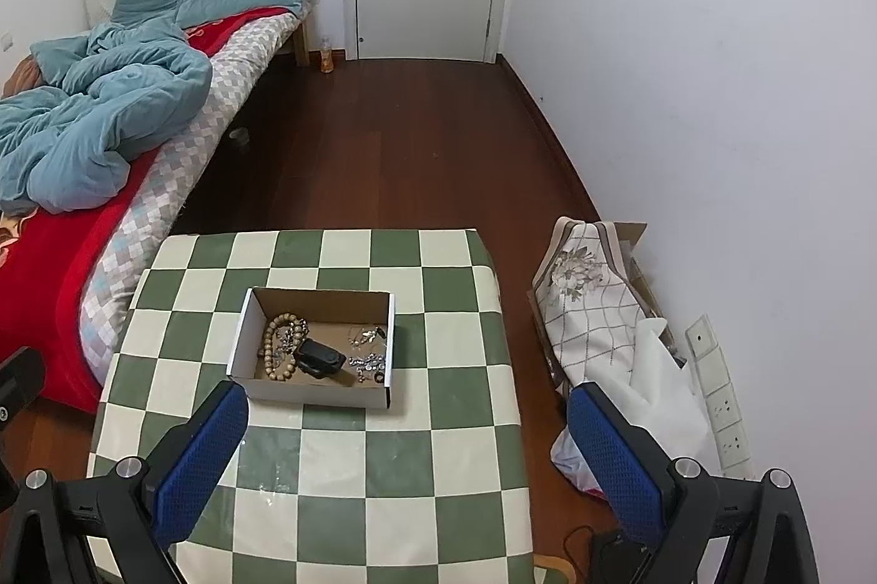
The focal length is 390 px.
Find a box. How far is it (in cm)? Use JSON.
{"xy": [334, 314], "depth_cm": 49.1}
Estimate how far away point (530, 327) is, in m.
1.031
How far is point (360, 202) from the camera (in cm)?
130.9
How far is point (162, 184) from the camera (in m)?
0.684
